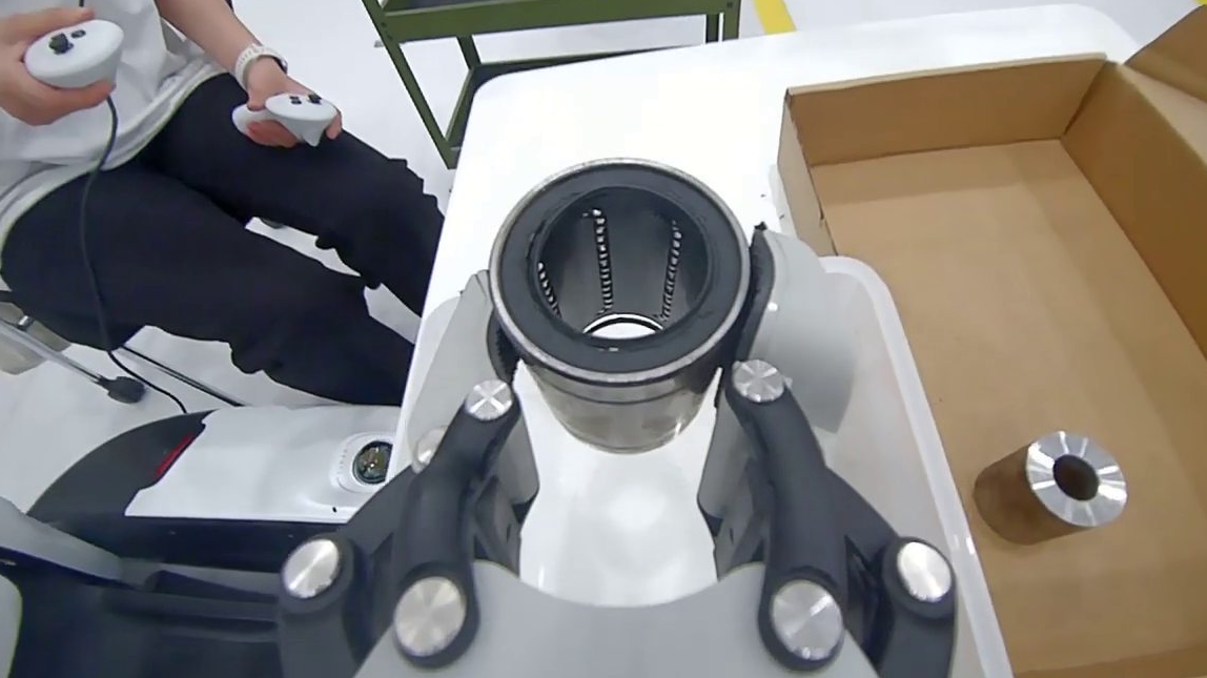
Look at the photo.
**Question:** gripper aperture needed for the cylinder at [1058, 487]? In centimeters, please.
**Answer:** 3.5 cm

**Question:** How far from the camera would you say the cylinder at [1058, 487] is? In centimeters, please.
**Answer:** 19.7 cm

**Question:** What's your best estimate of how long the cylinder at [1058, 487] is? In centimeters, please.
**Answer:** 5.9 cm

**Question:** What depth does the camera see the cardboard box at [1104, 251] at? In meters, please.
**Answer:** 0.291 m

